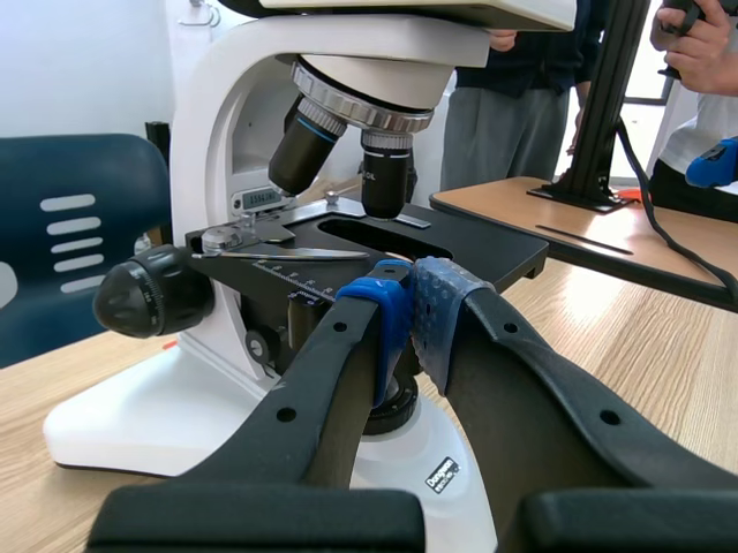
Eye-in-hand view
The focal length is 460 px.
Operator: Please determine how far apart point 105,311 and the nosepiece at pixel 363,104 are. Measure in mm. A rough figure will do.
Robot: 182 mm
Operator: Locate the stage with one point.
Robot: 461,247
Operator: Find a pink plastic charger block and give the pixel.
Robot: not visible
